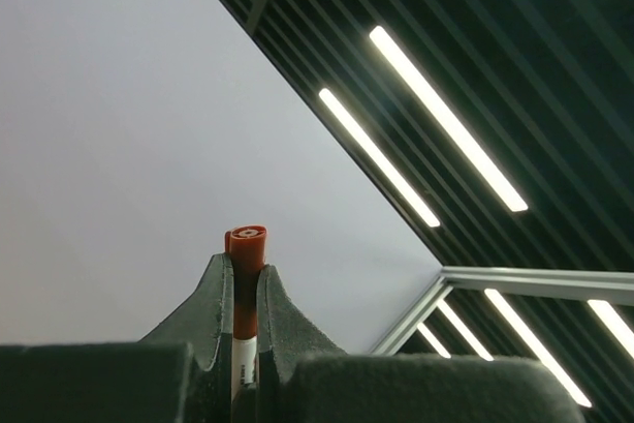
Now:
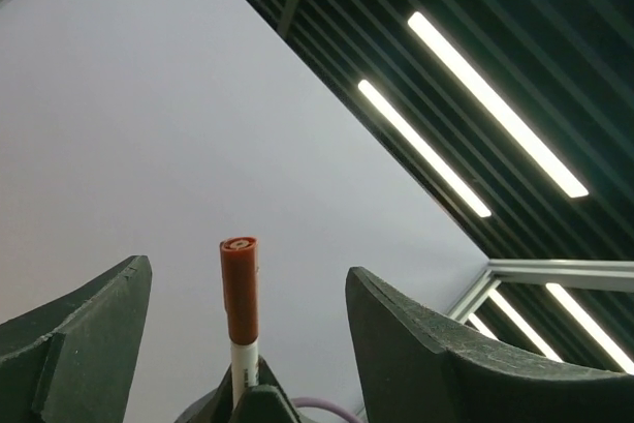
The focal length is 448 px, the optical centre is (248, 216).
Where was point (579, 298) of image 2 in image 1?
[514, 303]
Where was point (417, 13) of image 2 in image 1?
[378, 27]
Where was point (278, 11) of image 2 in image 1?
[244, 15]
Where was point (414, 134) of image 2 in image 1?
[371, 144]
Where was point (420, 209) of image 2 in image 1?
[381, 216]
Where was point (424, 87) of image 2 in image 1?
[382, 99]
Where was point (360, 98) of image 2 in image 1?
[321, 107]
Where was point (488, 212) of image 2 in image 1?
[437, 222]
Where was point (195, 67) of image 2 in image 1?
[165, 65]
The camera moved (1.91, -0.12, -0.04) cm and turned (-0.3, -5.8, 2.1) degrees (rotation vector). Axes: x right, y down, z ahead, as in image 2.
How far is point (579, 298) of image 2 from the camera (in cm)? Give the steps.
Same point in image 1: (514, 303)
Lens distortion: small
Without the rotation = (514, 303) rotated by (0.3, 5.8, -2.1) degrees = (582, 295)
Disparity in x = 582 - 579 = 3 px, too small to triangulate
Depth by eye ≈ 256.0 cm
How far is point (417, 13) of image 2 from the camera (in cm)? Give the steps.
Same point in image 1: (378, 27)
Lens distortion: small
Without the rotation = (378, 27) rotated by (0.3, 5.8, -2.1) degrees = (422, 12)
Disparity in x = 422 - 417 = 5 px, too small to triangulate
Depth by eye ≈ 197.4 cm
